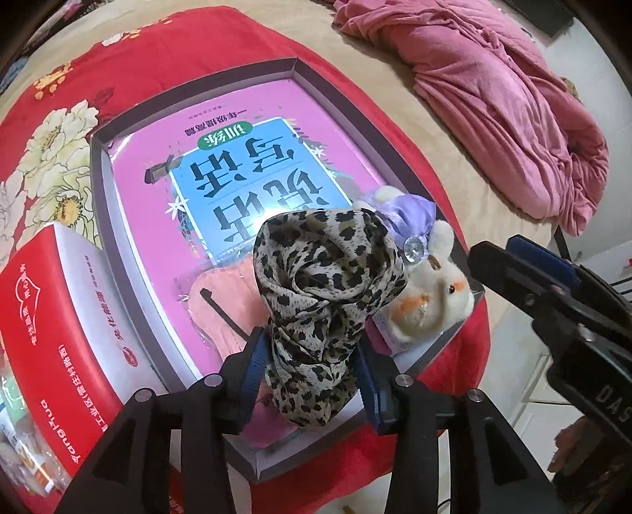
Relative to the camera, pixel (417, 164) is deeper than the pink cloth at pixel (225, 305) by 73 mm.
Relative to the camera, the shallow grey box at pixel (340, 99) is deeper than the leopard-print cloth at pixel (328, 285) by 103 mm.
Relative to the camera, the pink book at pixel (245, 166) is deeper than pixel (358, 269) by 90 mm.
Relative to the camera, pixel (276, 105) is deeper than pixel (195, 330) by 55 mm.
